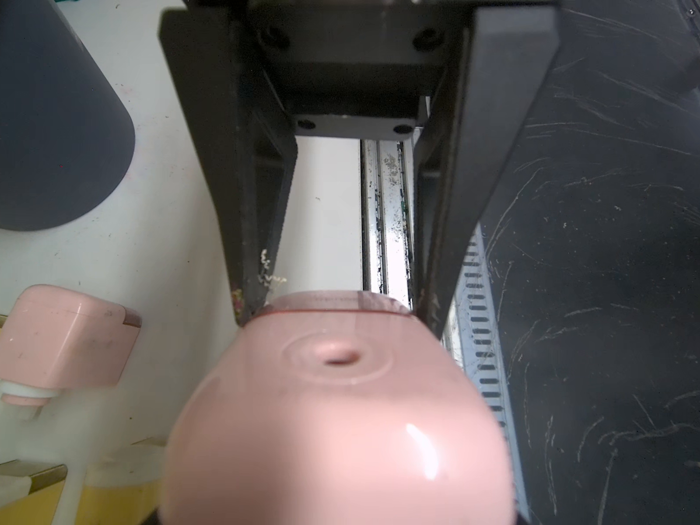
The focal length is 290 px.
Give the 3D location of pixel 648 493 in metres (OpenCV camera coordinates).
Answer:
(0.257, 0.186, 0.265)

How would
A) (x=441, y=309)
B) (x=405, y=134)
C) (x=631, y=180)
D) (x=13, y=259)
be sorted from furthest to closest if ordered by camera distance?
(x=631, y=180) → (x=13, y=259) → (x=405, y=134) → (x=441, y=309)

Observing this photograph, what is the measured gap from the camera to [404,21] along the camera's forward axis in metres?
0.074

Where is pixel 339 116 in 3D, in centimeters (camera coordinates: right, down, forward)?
(-0.4, -5.4, 11.5)

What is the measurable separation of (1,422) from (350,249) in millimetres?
346

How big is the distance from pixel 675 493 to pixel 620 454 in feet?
0.158

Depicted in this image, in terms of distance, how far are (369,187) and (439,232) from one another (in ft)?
0.901

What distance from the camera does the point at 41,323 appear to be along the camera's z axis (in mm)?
199

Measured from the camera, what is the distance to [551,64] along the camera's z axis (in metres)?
0.068

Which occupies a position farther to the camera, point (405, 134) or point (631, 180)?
point (631, 180)

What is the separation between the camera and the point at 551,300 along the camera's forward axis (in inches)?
12.42

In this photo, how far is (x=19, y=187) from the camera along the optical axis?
0.243m

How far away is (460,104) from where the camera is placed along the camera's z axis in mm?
72

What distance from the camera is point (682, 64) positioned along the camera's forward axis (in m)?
0.450

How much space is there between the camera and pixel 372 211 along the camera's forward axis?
33.7cm

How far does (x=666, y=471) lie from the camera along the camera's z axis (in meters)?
0.271

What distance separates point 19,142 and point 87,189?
73 mm

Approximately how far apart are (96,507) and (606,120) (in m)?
0.631

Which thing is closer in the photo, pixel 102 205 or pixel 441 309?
pixel 441 309

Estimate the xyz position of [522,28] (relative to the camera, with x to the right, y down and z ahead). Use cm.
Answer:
(3.8, -4.8, 6.6)

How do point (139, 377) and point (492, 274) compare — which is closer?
point (139, 377)

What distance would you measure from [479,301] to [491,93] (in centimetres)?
27.0

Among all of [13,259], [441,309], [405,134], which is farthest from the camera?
[13,259]
